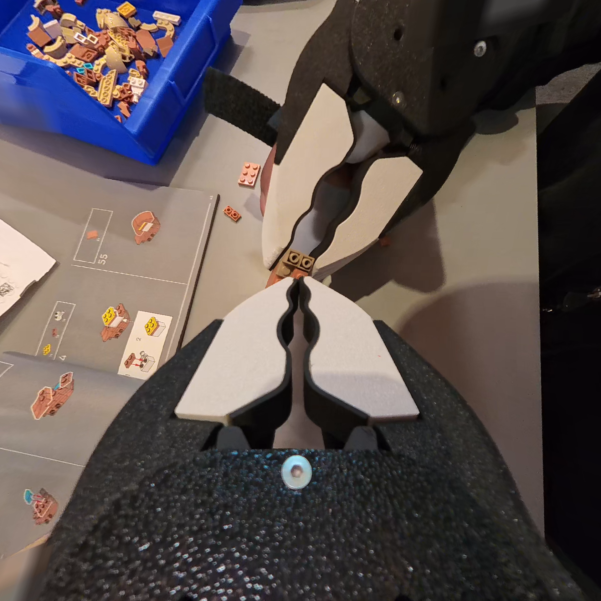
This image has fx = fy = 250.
Of the point at (248, 416) and the point at (123, 261), the more remote from the camera is the point at (123, 261).
In this photo, of the point at (295, 90) and the point at (528, 136), the more distant one is the point at (528, 136).
The estimated distance from the point at (192, 41) to the point at (295, 90) is 194 mm.
The z-distance from the camera to the point at (97, 358) is 215 mm.
The point at (192, 41) appears at a camera distance of 222 mm.
In this image, the depth of the point at (569, 211) is roughly 204 mm.
The distance separating the point at (97, 358) and the point at (528, 136) is roughly 446 mm.
